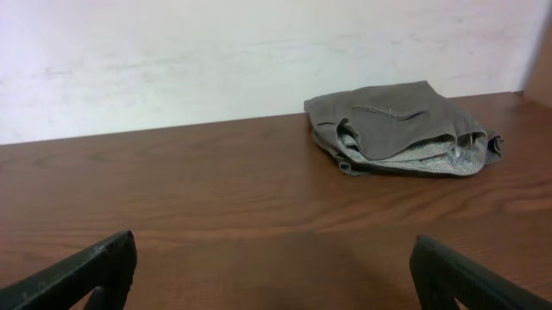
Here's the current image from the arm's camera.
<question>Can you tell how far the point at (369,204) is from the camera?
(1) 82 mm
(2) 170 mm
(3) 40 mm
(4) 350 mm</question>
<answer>4</answer>
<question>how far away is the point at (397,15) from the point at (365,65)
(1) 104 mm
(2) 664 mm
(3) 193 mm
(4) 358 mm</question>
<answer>1</answer>
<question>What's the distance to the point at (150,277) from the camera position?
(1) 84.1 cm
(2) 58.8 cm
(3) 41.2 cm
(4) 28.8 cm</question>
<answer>4</answer>
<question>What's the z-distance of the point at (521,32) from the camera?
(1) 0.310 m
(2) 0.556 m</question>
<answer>2</answer>
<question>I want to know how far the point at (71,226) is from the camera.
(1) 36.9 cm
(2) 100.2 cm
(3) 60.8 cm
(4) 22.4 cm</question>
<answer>1</answer>
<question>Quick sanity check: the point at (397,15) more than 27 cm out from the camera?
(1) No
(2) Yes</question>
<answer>2</answer>
